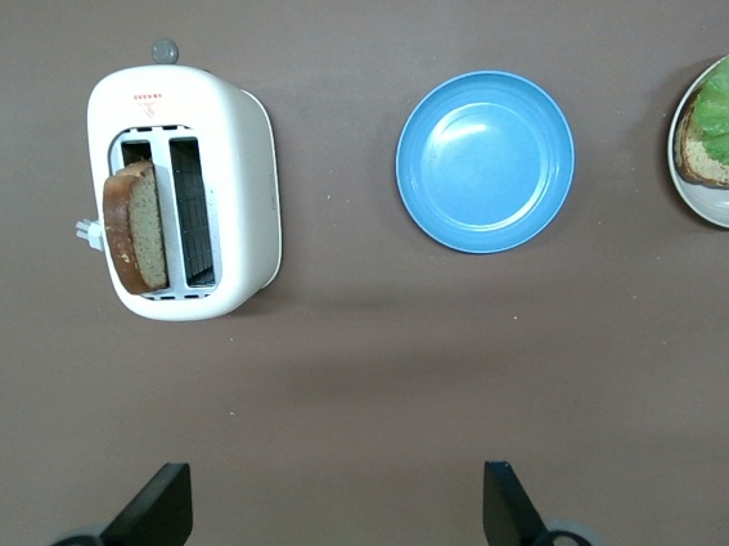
How far are point (345,441) and the toaster @ (232,165) from each other? [mm] 388 millimeters
The toaster @ (232,165) is how far from the camera? [mm] 429 millimeters
What's the depth to point (381,122)? [mm] 569 millimeters
Between point (381,122) and point (261,140), what's the distance? [mm] 138 millimeters
Camera-to-point (261,140) range? [mm] 521 millimeters
how far point (224,157) from point (451,176)
[mm] 262 millimeters
